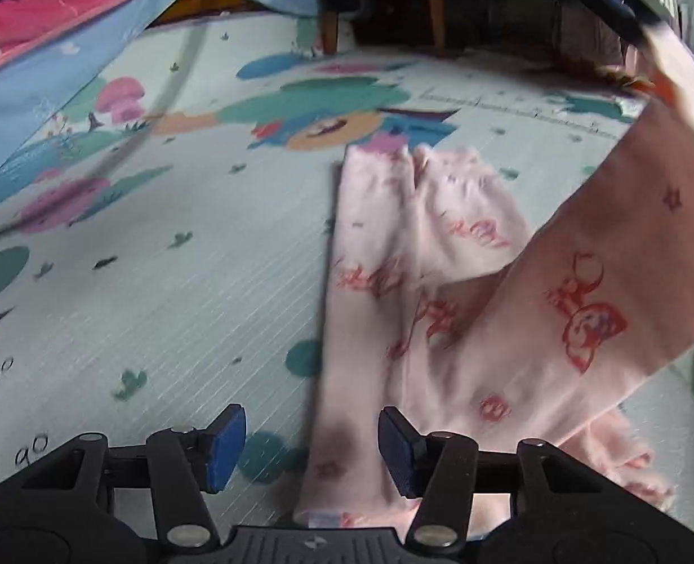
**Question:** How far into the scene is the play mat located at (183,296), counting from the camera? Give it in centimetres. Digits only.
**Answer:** 28.3

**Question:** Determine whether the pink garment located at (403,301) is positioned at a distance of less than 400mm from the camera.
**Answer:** Yes

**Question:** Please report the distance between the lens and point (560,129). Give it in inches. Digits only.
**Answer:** 20.7

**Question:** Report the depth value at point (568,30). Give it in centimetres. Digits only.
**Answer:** 78.4

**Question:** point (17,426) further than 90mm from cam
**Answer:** Yes

